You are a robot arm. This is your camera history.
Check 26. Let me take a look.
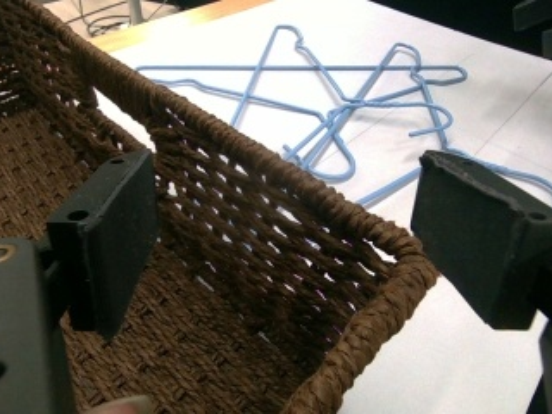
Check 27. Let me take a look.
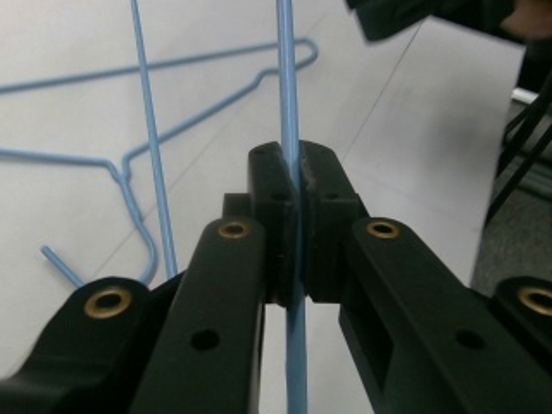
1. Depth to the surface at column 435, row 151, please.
It's roughly 30.1 cm from the lens.
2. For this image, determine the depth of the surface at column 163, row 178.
Approximately 25.4 cm.
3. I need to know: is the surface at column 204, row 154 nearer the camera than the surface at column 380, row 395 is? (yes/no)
No
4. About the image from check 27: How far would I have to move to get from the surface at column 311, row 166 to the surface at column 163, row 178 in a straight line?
It's about 17.7 cm.
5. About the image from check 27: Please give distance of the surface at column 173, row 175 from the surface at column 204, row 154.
~2.8 cm
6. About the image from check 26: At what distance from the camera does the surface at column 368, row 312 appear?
9.9 cm from the camera.
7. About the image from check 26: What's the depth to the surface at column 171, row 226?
It's 23.2 cm away.
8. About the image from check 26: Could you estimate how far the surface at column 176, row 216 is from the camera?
The depth is 21.5 cm.
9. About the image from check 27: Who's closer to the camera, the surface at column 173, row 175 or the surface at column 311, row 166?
The surface at column 311, row 166, I think.
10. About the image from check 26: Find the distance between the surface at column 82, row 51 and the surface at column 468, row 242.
Close to 22.5 cm.
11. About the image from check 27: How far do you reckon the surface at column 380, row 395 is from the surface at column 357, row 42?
Around 36.5 cm, point to point.
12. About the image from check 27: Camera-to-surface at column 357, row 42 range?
Roughly 37.0 cm from the viewpoint.
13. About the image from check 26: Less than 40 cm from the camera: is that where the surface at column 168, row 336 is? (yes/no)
Yes
